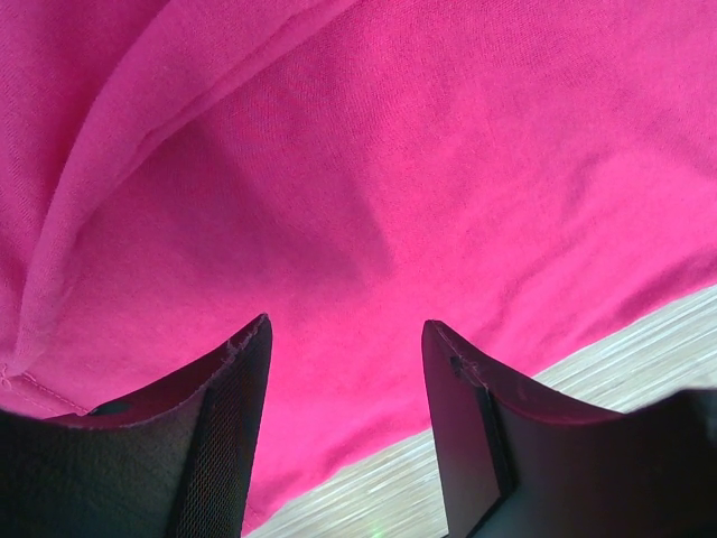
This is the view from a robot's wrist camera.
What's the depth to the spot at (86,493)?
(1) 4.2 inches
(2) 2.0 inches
2
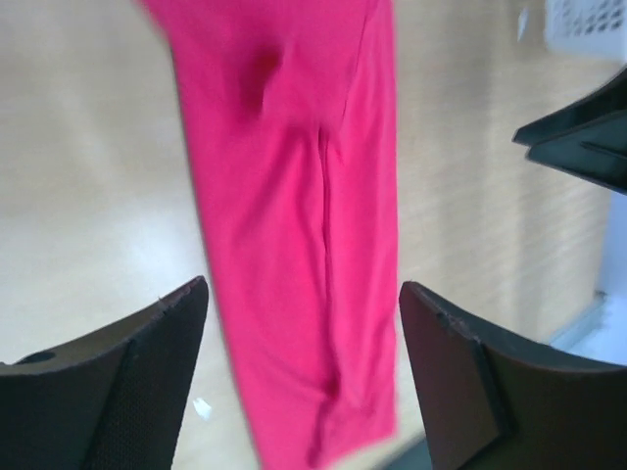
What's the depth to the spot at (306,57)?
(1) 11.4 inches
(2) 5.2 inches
1
